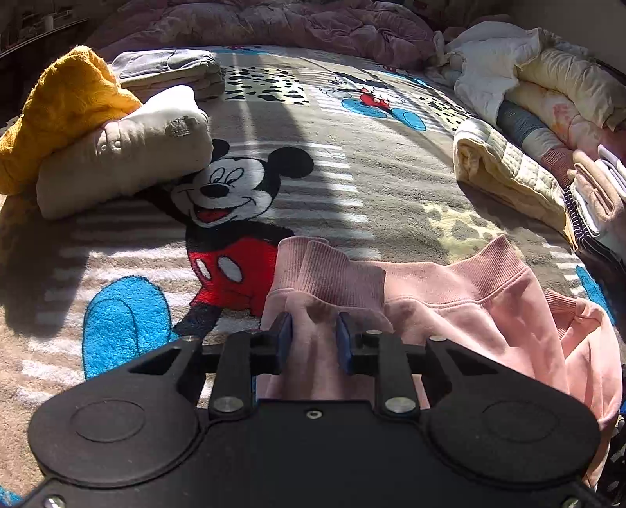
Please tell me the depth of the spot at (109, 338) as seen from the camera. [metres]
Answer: 0.161 metres.
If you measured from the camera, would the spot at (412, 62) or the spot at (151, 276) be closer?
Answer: The spot at (151, 276).
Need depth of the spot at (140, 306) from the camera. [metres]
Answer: 0.183 metres.
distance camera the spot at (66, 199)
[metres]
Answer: 0.204 metres.
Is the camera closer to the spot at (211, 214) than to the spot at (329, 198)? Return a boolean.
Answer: True
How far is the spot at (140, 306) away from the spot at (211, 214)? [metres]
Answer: 0.110 metres.
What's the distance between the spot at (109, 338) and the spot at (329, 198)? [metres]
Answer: 0.243 metres.
